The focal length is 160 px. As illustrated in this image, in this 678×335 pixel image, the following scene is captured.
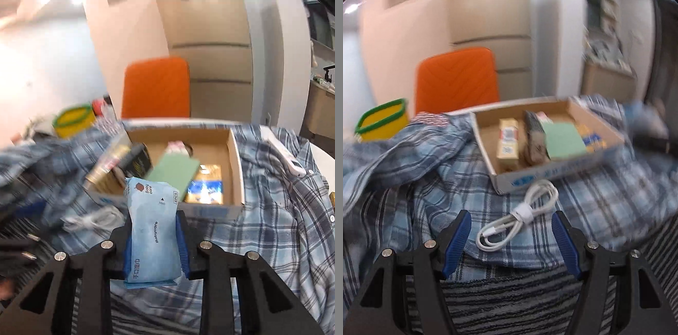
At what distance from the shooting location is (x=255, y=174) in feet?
0.809

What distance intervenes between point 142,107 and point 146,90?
85 millimetres

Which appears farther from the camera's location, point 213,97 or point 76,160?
point 213,97

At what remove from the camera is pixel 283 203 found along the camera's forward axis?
0.195 meters

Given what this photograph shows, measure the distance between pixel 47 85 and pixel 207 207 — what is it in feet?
9.456

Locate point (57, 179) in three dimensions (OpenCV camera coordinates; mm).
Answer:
(-237, 23, 282)

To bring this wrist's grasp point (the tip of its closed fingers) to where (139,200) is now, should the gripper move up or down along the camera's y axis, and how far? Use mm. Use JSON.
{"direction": "up", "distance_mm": 19}

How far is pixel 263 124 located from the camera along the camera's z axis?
1.281 m

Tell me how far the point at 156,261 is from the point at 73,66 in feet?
10.771

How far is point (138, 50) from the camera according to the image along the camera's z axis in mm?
1208

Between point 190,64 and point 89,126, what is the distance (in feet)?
2.450

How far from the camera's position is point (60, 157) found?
28.2 centimetres

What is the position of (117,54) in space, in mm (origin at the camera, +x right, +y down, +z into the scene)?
(-487, -1168, 1267)

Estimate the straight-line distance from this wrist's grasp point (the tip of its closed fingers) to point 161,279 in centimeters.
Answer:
5.3

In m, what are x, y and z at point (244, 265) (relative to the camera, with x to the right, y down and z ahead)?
(0.041, 0.050, 0.063)

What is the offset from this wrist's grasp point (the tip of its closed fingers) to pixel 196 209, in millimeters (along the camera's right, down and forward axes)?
(46, 12, 68)

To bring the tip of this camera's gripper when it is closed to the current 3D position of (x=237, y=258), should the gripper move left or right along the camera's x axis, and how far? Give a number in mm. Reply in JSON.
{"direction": "right", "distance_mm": 47}

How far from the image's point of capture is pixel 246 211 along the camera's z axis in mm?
205

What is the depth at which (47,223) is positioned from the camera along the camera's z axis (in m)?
0.220

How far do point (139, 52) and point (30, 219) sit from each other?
5.209ft

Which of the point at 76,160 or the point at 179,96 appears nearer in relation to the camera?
the point at 76,160

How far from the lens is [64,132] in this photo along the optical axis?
395 mm

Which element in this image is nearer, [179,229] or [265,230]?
[179,229]

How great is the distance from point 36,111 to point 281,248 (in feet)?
9.445

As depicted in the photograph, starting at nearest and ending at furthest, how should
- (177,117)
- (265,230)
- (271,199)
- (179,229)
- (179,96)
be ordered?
1. (179,229)
2. (265,230)
3. (271,199)
4. (179,96)
5. (177,117)

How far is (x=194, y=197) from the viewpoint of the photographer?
21.7cm

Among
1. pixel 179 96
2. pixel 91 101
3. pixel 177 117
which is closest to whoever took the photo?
pixel 179 96
